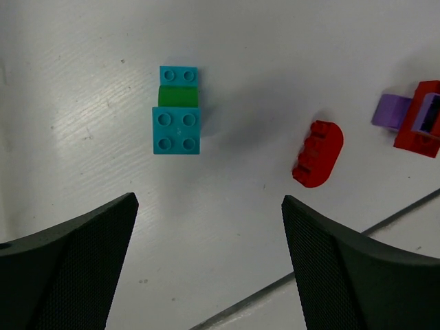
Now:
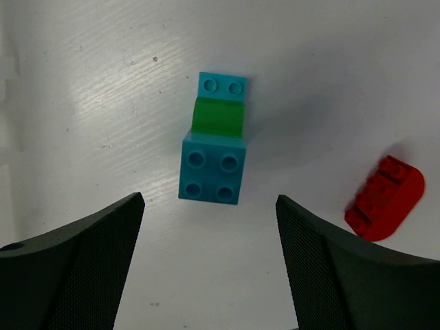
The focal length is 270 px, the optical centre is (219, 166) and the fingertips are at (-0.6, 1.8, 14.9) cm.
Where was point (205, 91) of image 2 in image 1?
[165, 79]
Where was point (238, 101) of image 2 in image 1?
[193, 86]
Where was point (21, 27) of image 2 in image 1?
[7, 44]
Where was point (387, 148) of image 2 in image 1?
[314, 115]
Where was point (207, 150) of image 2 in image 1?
[171, 112]
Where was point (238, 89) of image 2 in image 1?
[191, 76]
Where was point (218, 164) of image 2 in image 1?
[181, 122]
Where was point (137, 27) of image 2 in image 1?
[106, 37]
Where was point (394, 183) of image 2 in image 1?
[321, 138]
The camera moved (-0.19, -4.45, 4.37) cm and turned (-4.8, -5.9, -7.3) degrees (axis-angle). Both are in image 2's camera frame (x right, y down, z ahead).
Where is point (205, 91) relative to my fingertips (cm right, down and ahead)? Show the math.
Same point in image 1: (165, 79)
Lens distortion: small
Without the rotation = (165, 79) rotated by (4.8, 5.9, 7.3) degrees = (205, 50)
Shift in y = 50 − 91 = -41 px
Pixels from centre = 50 − 166 = -116 px
Depth = (focal length × move down − pixels from centre × move ahead) ÷ shift = (270 × (-4.45) − (-116) × 4.37) ÷ (-41) = (-1201.5 − (-506.92)) ÷ (-41) = -694.58 ÷ (-41) = 16.9 cm
Right of the camera = (x − centre x) × depth ÷ focal length = (205 − 219) × 16.9 ÷ 270 = -0.9 cm
Down from the camera = (y − centre y) × depth ÷ focal length = (91 − 166) × 16.9 ÷ 270 = -4.7 cm
From the fingertips = (right, down, depth) − fingertips = (-0.9, -4.7, 16.9) − (-0.6, 1.8, 14.9) = (-0.3, -6.5, 2.0) cm
Between the fingers? no
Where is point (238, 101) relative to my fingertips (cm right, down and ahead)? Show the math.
Same point in image 1: (193, 86)
Lens distortion: small
Without the rotation = (193, 86) rotated by (4.8, 5.9, 7.3) degrees = (233, 60)
Shift in y = 60 − 101 = -41 px
Pixels from centre = 60 − 166 = -106 px
Depth = (focal length × move down − pixels from centre × move ahead) ÷ shift = (270 × (-4.45) − (-106) × 4.37) ÷ (-41) = (-1201.5 − (-463.22)) ÷ (-41) = -738.28 ÷ (-41) = 18.0 cm
Right of the camera = (x − centre x) × depth ÷ focal length = (238 − 219) × 18.0 ÷ 270 = 1.3 cm
Down from the camera = (y − centre y) × depth ÷ focal length = (101 − 166) × 18.0 ÷ 270 = -4.3 cm
From the fingertips = (right, down, depth) − fingertips = (1.3, -4.3, 18.0) − (-0.6, 1.8, 14.9) = (1.9, -6.1, 3.1) cm
Between the fingers? no
